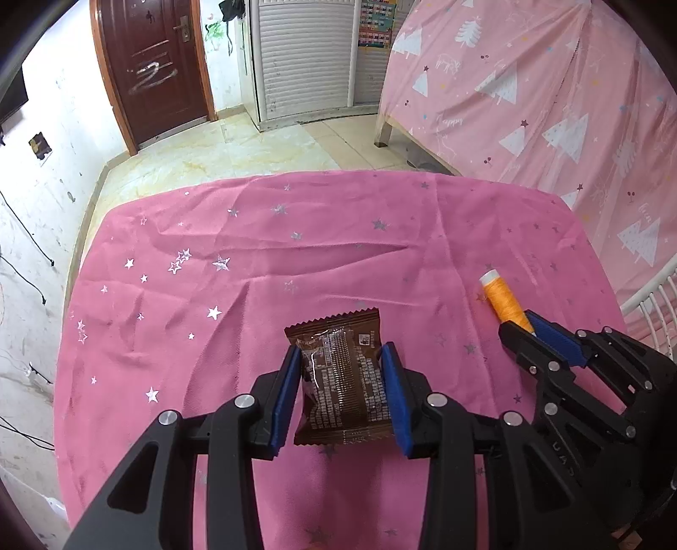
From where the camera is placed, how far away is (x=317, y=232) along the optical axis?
0.18 meters

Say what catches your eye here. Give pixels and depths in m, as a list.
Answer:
- snack wrapper (342, 376): 0.111 m

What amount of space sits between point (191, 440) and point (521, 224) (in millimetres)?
294

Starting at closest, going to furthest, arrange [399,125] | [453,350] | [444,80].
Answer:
[453,350], [444,80], [399,125]

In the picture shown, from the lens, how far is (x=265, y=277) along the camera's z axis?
6.41 inches

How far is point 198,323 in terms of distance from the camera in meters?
0.14

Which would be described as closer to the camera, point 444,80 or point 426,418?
point 426,418

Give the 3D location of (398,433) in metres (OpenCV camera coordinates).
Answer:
(0.019, 0.049, 0.076)

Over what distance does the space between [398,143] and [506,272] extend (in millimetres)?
1749

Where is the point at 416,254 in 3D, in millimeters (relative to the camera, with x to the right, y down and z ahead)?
(55, -24, 179)

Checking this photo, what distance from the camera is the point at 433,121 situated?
107.7cm

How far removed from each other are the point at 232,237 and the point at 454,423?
0.581 ft

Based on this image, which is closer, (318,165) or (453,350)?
(453,350)

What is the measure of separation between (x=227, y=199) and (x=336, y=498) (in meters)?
0.23

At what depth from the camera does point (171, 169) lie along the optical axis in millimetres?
1417

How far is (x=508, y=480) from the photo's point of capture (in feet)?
0.14

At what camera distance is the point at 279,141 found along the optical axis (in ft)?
5.16

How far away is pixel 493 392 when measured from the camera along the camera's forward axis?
0.13 meters
